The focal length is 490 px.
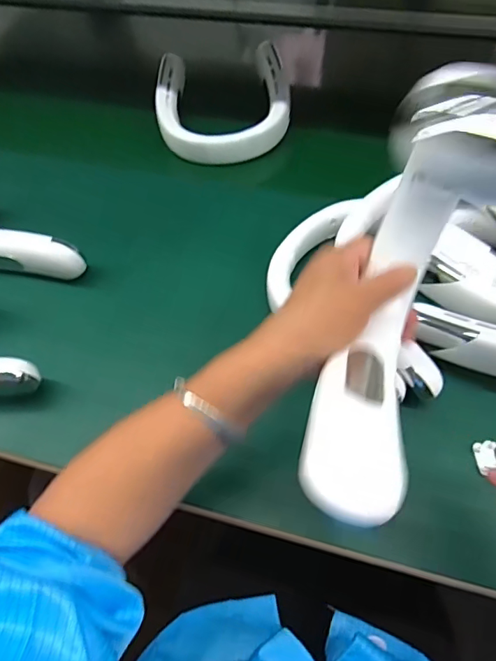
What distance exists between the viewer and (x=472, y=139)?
15.5 cm

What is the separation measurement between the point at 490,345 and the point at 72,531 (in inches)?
14.50

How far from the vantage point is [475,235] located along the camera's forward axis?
51.8 centimetres

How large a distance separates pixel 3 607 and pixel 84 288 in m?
0.366

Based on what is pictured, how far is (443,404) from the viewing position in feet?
1.636

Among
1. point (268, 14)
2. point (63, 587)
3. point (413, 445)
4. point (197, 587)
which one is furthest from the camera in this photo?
point (268, 14)

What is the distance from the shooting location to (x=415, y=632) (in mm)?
575

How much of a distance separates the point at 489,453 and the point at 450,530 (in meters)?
0.101

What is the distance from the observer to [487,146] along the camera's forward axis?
0.508 ft

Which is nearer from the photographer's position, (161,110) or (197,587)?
(197,587)

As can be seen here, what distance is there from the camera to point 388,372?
0.320m

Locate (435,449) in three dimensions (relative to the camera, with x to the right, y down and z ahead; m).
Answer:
(0.192, 0.122, 0.501)

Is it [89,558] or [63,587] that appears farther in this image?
[89,558]

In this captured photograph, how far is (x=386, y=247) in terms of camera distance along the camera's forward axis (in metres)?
0.358

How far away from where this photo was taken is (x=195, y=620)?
0.509 metres

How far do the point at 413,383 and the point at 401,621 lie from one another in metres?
0.330

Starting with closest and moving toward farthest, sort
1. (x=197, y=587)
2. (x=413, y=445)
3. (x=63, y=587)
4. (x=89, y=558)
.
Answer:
1. (x=63, y=587)
2. (x=89, y=558)
3. (x=413, y=445)
4. (x=197, y=587)

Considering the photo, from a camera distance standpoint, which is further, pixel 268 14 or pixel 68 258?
pixel 268 14

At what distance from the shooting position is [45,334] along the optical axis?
558 millimetres

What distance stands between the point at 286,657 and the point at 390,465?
237mm

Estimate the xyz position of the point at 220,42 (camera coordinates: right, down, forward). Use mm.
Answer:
(-99, -1030, 1746)

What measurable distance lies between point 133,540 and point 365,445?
0.197 m

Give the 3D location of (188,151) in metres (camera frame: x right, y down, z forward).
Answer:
(-0.078, -0.236, 0.646)
